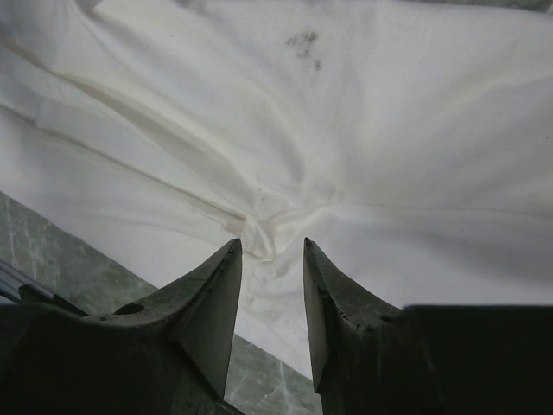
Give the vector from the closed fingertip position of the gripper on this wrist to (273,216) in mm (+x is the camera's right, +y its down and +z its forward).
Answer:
(-1, -11, 70)

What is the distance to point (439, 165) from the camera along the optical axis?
16.4 cm

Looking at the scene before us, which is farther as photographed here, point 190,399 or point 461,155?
point 461,155

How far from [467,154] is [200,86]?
6.32 inches

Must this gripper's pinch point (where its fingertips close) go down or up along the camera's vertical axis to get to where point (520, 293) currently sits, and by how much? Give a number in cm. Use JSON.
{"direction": "down", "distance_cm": 2.4}

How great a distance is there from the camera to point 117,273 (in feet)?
1.18

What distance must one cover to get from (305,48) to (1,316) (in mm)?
179

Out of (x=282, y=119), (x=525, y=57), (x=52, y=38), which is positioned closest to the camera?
(x=525, y=57)

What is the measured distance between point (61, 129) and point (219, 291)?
31.2 cm

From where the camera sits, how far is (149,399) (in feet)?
0.20

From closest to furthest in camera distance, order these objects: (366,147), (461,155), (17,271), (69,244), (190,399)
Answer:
(190,399)
(461,155)
(366,147)
(69,244)
(17,271)

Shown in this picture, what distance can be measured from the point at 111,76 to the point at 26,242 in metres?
0.33

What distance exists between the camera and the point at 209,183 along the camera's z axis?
245mm

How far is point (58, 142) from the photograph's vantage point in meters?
0.34

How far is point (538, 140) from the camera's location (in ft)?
0.46

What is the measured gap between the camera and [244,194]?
229 mm

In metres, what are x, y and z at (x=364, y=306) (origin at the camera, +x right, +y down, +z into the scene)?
(0.018, 0.023, 0.078)

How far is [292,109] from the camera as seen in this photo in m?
0.19

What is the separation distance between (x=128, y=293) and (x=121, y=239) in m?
0.07

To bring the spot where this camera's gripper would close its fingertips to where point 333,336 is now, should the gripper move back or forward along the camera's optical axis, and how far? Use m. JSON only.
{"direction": "back", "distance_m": 0.086}

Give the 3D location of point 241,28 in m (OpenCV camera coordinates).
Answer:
(-0.024, -0.102, 0.194)

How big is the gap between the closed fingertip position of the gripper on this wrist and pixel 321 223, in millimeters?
65

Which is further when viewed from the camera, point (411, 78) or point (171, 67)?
point (171, 67)

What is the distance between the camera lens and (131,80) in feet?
0.84

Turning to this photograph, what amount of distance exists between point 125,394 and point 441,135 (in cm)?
15.9

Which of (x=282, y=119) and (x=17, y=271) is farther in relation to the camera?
(x=17, y=271)

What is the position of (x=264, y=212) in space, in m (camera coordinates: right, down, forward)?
(-0.012, 0.004, 0.222)
